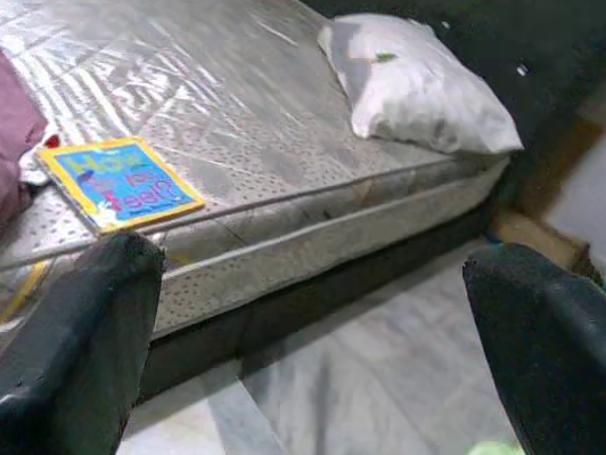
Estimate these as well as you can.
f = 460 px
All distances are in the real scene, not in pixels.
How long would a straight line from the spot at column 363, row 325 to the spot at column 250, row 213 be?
Best guess: 57.8 cm.
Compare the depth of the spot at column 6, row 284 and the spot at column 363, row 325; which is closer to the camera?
It looks like the spot at column 6, row 284 is nearer.
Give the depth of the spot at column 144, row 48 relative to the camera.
It's 102.5 cm away.
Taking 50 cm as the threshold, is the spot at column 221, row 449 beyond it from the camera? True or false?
True
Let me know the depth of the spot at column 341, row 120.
Roughly 104.0 cm from the viewpoint.
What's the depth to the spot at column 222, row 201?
That's 69.7 cm.
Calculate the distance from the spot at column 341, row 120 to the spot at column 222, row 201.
Just about 44.5 cm.
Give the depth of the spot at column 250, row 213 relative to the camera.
The camera is 70.0 cm from the spot at column 250, row 213.
